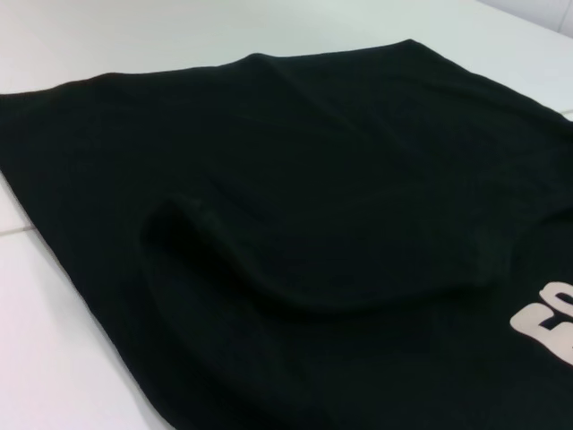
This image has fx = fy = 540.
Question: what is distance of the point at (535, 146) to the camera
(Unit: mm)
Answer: ~488 millimeters

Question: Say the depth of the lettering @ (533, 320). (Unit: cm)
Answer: ~30.3 centimeters

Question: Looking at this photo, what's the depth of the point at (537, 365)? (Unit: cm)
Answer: ~27.5 centimeters

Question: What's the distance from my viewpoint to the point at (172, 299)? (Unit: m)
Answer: ~0.267 meters

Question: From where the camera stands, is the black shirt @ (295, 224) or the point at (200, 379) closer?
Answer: The point at (200, 379)

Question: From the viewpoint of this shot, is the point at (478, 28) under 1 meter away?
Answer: Yes

